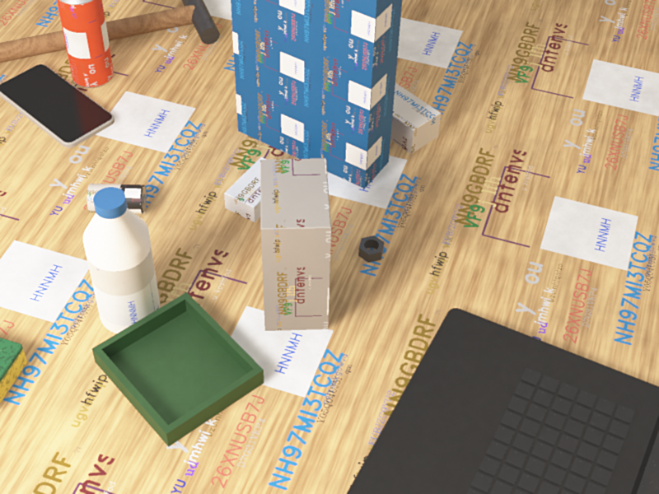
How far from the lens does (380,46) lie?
110.8 centimetres

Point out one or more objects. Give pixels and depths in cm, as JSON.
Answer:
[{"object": "bottle", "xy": [120, 262], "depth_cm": 101.2}, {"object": "box", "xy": [295, 244], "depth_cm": 100.4}]

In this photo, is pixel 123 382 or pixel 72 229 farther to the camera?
pixel 72 229

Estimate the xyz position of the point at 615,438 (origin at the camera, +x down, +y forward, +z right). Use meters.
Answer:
(0.181, 1.006, 0.271)

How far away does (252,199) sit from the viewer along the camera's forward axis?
119.4cm

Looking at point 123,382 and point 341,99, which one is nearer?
point 123,382

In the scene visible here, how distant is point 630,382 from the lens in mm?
1051

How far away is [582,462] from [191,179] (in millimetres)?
552

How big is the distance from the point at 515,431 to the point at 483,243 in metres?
0.255

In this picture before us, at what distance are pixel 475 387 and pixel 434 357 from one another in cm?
5.2

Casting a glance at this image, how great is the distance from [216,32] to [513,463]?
726 millimetres

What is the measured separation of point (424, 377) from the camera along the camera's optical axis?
3.446 feet

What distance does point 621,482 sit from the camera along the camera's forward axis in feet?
3.199

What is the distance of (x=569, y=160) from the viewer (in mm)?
1287

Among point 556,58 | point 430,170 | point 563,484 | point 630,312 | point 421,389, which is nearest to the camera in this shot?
point 563,484

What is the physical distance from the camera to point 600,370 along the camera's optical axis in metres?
1.060

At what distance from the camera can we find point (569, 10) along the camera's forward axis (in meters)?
1.497

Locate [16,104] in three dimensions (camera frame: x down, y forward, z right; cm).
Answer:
(-17.8, 132.3, -38.9)
